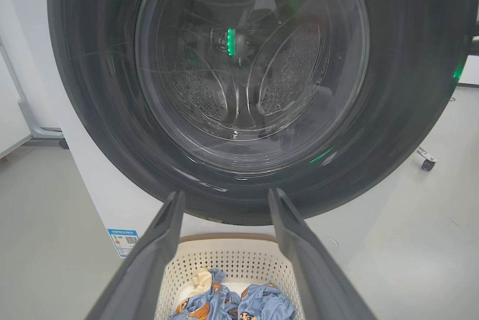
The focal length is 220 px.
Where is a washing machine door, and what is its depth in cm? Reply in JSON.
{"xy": [84, 110], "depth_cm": 30.4}
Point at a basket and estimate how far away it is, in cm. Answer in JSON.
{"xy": [226, 262], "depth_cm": 51.5}
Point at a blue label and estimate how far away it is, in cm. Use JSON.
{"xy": [124, 240], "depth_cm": 52.0}
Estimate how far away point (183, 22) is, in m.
0.30
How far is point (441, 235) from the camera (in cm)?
67.1
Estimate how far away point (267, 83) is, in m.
0.34
